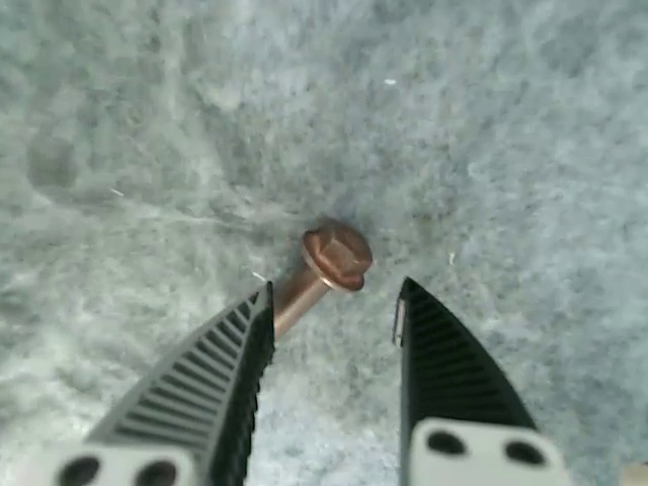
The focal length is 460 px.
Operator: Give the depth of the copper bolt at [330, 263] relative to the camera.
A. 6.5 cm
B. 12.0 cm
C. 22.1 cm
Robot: B. 12.0 cm
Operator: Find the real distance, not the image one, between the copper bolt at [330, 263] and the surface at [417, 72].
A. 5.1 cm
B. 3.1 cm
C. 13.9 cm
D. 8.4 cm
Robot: A. 5.1 cm
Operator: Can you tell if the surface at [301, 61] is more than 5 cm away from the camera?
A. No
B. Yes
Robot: B. Yes
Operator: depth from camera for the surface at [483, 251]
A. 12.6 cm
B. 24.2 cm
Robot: A. 12.6 cm
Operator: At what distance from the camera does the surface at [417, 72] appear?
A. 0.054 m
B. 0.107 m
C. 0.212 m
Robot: B. 0.107 m
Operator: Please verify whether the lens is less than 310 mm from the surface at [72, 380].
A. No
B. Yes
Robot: B. Yes
